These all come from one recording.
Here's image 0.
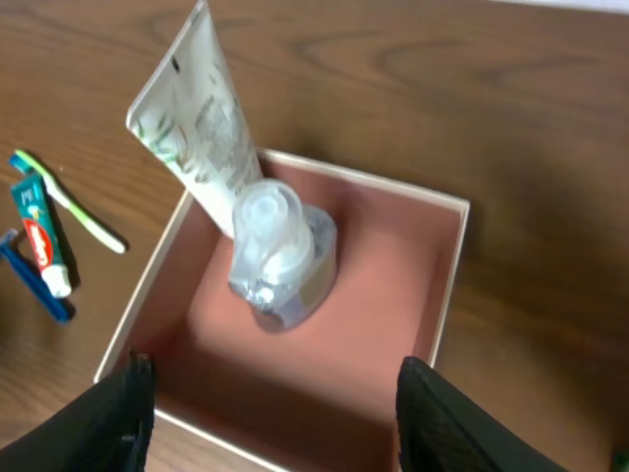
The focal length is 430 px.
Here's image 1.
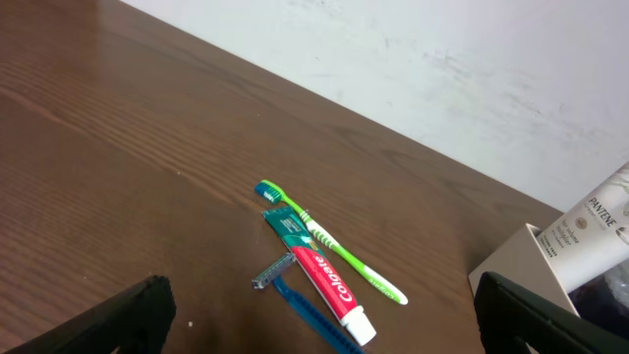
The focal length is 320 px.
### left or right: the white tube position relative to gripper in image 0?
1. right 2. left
2

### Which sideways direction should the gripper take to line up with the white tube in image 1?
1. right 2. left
1

